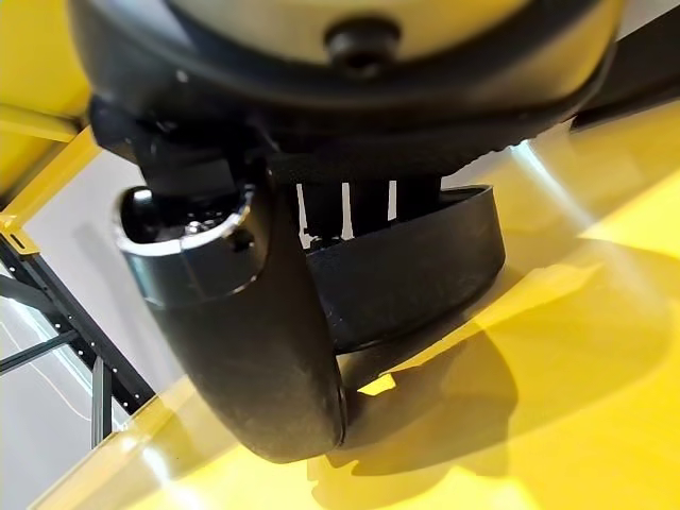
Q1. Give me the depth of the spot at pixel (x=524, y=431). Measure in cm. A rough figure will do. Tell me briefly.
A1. 7 centimeters or so.

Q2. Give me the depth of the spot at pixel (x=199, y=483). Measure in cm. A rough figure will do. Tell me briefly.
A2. 13 centimeters or so.

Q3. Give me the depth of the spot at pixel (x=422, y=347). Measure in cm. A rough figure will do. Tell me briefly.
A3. 11 centimeters or so.

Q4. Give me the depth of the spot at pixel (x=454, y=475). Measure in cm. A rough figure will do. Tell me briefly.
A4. 7 centimeters or so.

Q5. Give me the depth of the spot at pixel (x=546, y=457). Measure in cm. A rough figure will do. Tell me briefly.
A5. 6 centimeters or so.

